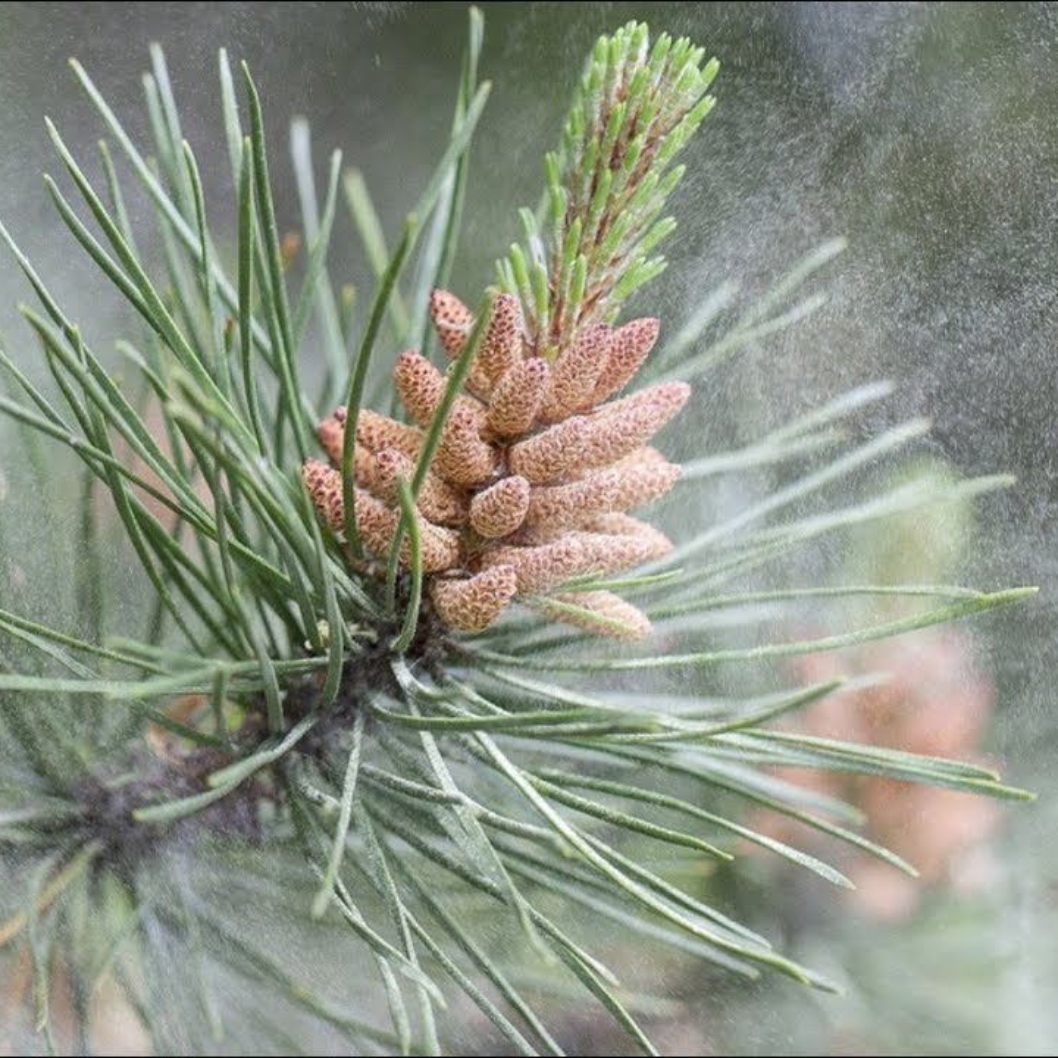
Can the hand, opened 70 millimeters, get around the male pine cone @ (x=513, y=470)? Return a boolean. true
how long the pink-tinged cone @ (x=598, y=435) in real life around 17 millimeters
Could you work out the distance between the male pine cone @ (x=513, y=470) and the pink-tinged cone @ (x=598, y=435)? around 9 millimeters
